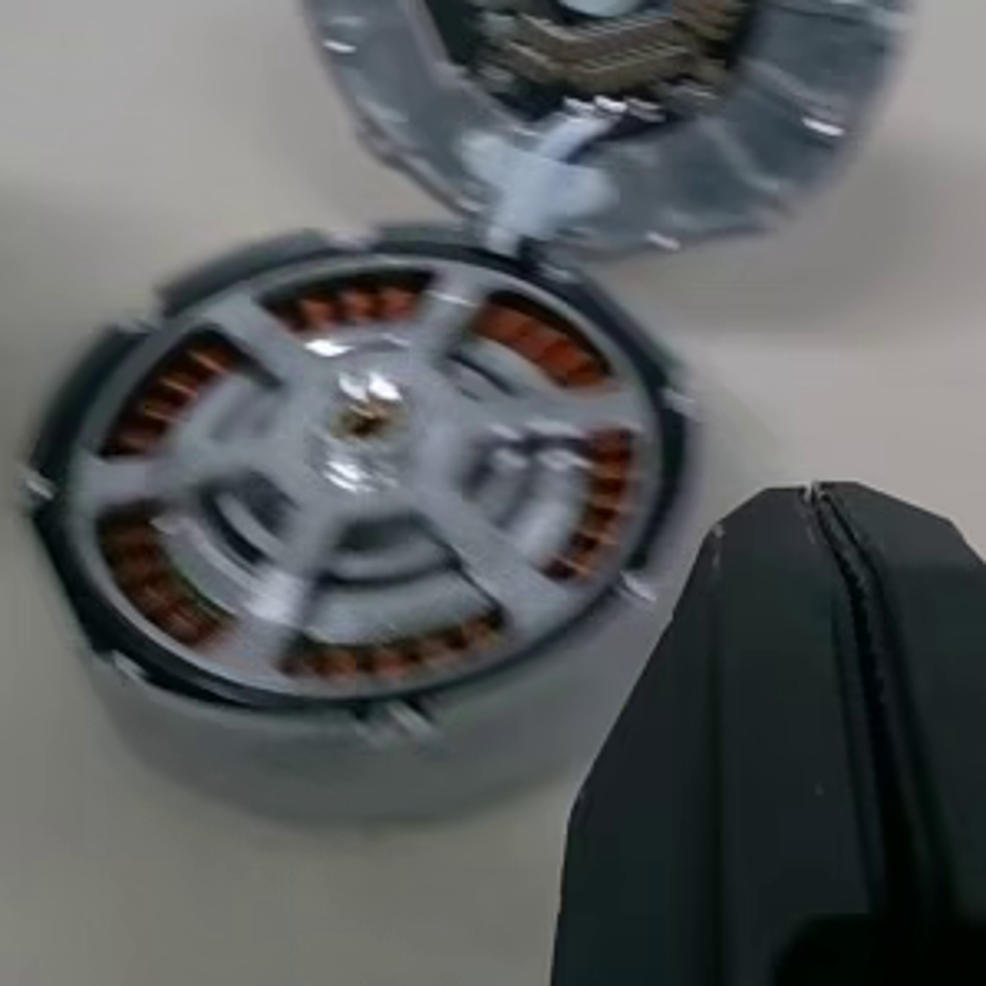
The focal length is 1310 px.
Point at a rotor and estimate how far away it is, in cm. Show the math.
Location: (370, 456)
Edge pixels: (83, 632), (629, 323)
Apparent size = sqrt((629 - 83)**2 + (632 - 323)**2) = 627 px
Real size ~ 9.1 cm
Distance = focal length * real size / apparent size = 1310 * 9.1 / 627 = 19.0 cm
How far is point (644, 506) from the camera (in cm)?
18.7
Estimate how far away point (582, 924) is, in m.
0.062
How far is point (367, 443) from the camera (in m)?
0.193
